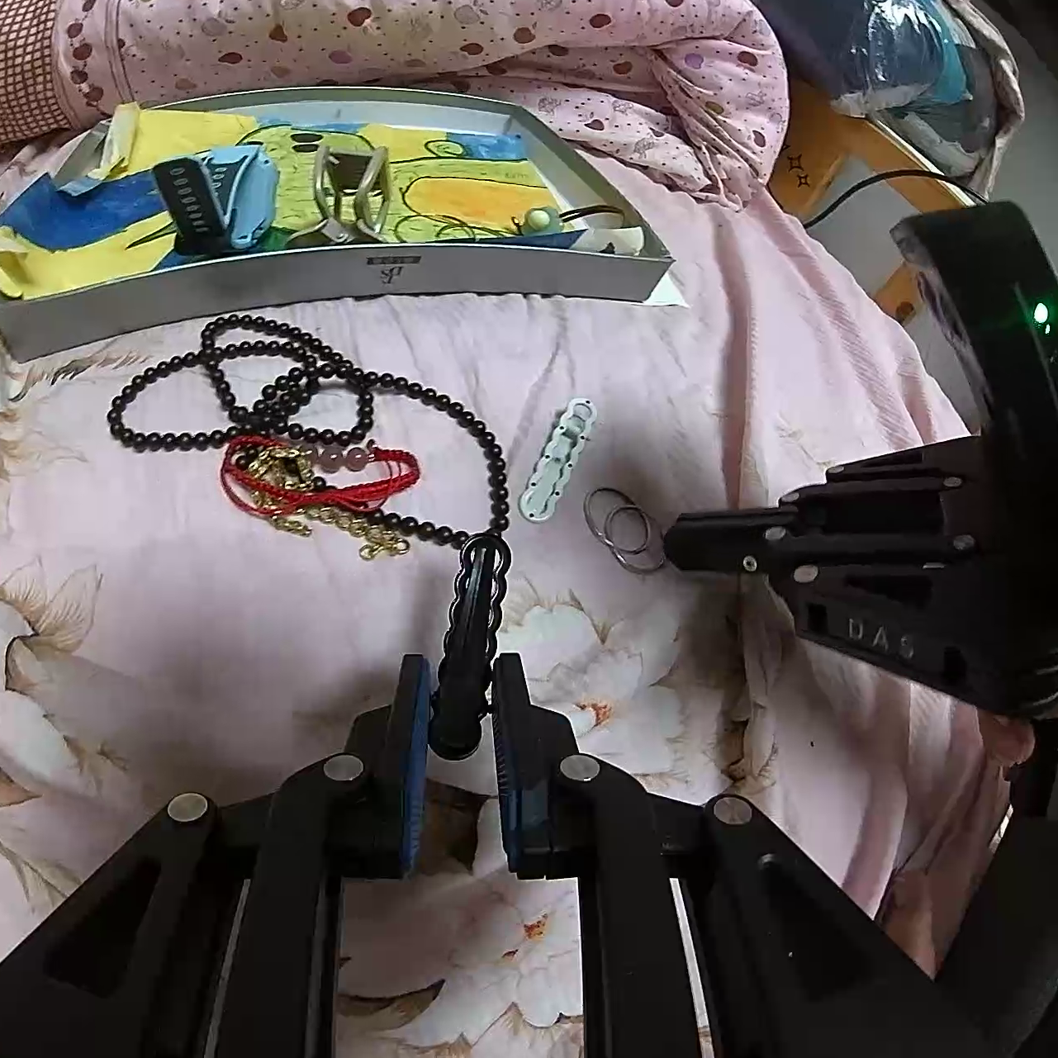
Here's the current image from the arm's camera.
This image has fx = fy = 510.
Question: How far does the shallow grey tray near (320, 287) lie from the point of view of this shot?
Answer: 0.195 m

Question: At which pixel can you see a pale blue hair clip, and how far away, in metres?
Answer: (555, 464), 0.191 m

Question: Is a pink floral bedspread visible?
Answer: yes

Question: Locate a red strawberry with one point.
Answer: I can't answer that: there isn't a red strawberry in the photo.

